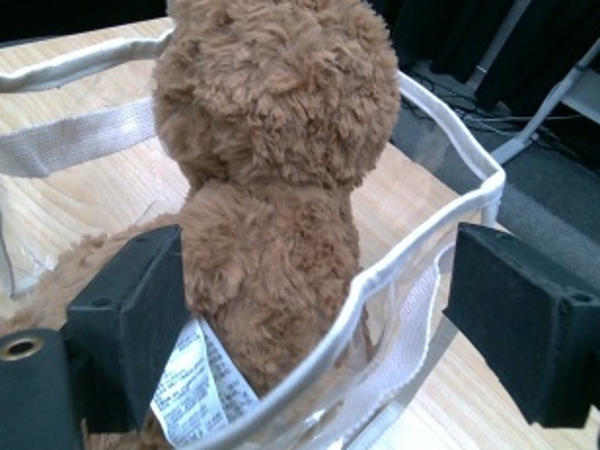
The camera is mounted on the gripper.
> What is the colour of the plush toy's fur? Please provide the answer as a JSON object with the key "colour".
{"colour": "brown"}
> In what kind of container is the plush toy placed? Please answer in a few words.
In a clear bag
> Can you measure the bear at 281,135 to the spot at pixel 525,336? No need to be exact. Don't use digits.
five inches
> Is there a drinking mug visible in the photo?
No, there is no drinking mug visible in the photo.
